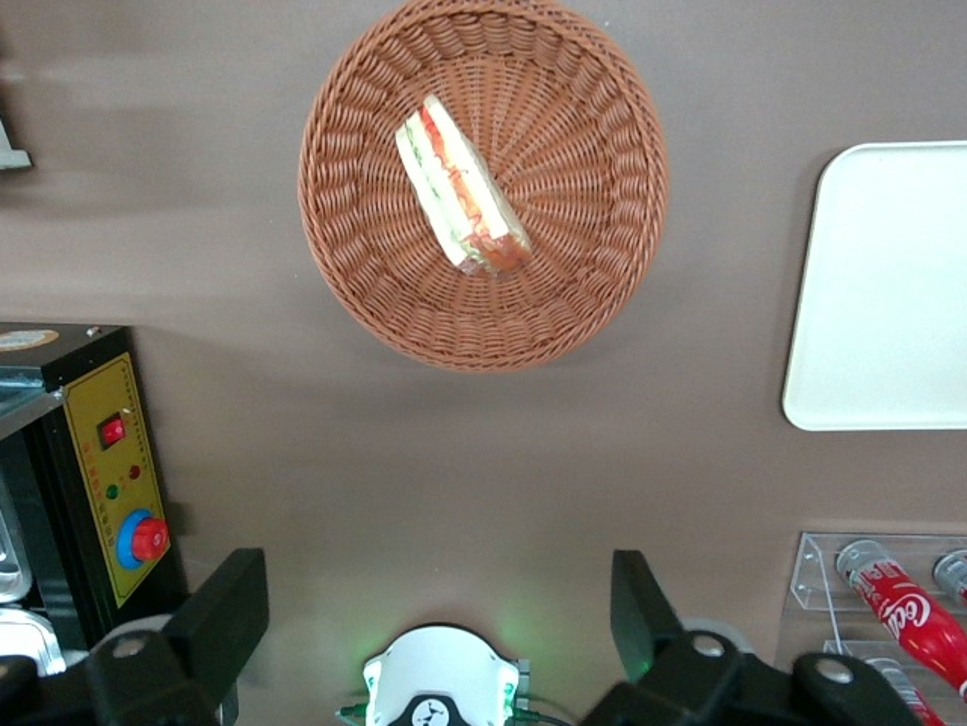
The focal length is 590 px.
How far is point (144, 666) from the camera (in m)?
0.10
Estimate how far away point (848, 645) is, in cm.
68.4
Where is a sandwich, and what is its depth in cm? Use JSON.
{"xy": [461, 189], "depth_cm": 42.0}
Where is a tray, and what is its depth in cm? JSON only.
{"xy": [890, 288], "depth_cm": 53.1}
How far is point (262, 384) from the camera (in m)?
0.59
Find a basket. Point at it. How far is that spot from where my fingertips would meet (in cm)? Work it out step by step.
Where the fingertips would meet: pixel (444, 558), depth ≈ 16.3 cm
Basket: pixel (576, 304), depth ≈ 51.5 cm
Ahead = object depth - fingertip depth = 51.5 - 16.3 = 35.2 cm
Right of the fingertips ≈ 9.0 cm
Down from the fingertips ≈ -11.0 cm
Straight-line distance = √(ahead² + right² + down²) = √(35.2² + 9.0² + (-11.0)²) = 38.0 cm
